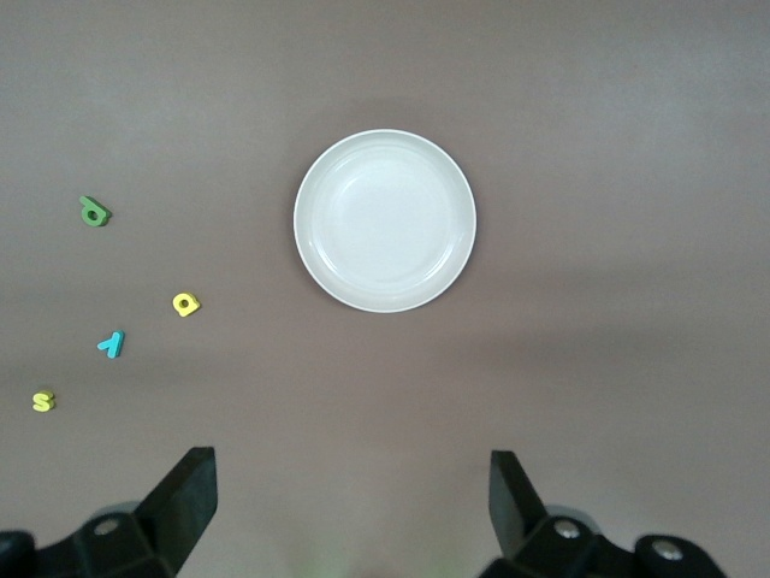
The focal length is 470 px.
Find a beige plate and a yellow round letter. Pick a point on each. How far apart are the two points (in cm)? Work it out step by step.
Beige plate: pixel (385, 219), depth ≈ 52.6 cm
Yellow round letter: pixel (187, 305), depth ≈ 55.2 cm
Gap in the image plane ≈ 25.5 cm
Depth gap = 55.2 - 52.6 = 2.6 cm
Straight-line distance = √(gap in the image plane² + depth gap²) = √(25.5² + 2.6²) = 25.6 cm
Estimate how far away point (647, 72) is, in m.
0.497
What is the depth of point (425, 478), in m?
0.611
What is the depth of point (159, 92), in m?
0.495
